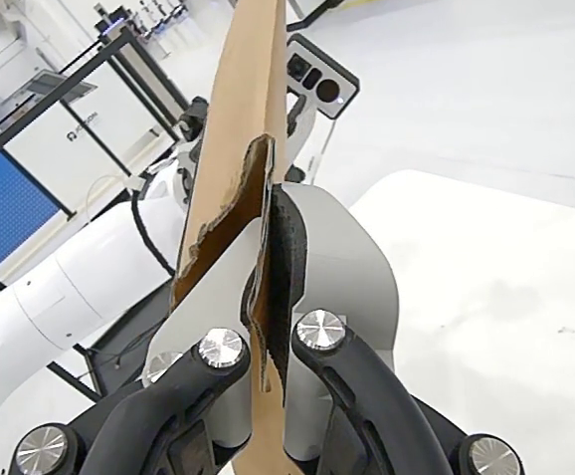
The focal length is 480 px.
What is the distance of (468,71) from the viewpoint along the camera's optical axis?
7.264 feet

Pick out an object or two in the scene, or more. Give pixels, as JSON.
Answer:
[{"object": "carton", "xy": [246, 97]}]

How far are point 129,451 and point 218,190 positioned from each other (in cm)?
7.0

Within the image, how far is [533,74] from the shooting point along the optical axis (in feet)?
6.243

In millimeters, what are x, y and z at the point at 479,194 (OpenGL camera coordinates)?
(238, 51, -617)

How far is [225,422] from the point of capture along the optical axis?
87 mm

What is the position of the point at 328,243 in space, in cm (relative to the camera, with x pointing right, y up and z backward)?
(0.7, -0.2, -10.5)

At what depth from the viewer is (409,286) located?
0.579m

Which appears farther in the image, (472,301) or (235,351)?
(472,301)

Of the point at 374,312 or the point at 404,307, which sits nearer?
the point at 374,312

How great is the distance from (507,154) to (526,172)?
13.6 centimetres

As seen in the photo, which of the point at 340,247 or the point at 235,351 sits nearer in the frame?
the point at 235,351

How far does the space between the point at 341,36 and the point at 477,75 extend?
1.841 metres

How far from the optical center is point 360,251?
10.5 centimetres

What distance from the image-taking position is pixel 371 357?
8.4cm

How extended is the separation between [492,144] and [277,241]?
5.997 ft

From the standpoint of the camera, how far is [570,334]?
0.424m

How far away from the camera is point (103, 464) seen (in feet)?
0.224
